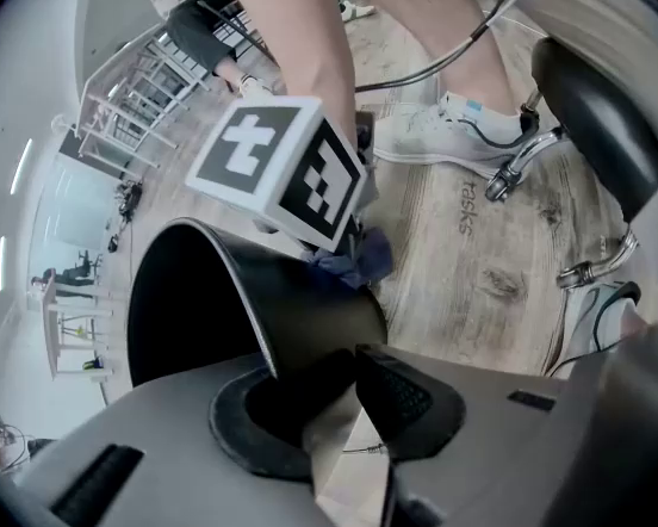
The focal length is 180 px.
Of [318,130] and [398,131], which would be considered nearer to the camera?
[318,130]

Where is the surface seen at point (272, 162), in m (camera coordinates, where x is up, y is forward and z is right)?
(0.043, 0.070, -0.025)

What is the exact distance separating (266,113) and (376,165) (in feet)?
1.01

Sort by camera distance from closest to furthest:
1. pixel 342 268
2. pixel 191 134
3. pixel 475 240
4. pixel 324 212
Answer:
1. pixel 324 212
2. pixel 342 268
3. pixel 475 240
4. pixel 191 134

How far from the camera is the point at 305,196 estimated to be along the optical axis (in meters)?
0.09

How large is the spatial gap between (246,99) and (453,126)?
0.914 feet

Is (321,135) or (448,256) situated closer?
(321,135)

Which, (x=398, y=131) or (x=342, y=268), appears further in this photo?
(x=398, y=131)

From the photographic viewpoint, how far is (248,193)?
0.07 m

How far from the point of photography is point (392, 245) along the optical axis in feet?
0.95

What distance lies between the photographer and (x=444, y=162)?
27.4cm

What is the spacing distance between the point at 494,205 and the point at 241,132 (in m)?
0.36

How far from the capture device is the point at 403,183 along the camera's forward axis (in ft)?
0.98

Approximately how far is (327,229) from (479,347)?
0.956 feet

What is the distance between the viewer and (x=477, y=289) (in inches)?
8.94

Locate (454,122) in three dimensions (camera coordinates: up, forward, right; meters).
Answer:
(0.204, 0.184, 0.181)

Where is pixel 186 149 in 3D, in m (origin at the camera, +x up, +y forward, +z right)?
(0.662, 0.789, -0.845)

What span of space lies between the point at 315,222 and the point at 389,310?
229 mm

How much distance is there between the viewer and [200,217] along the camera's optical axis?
1.784ft

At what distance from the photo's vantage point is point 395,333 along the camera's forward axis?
0.27 meters

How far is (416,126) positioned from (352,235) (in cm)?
24.0

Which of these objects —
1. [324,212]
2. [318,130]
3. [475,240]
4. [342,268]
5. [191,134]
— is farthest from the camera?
[191,134]

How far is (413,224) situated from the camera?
0.28 m
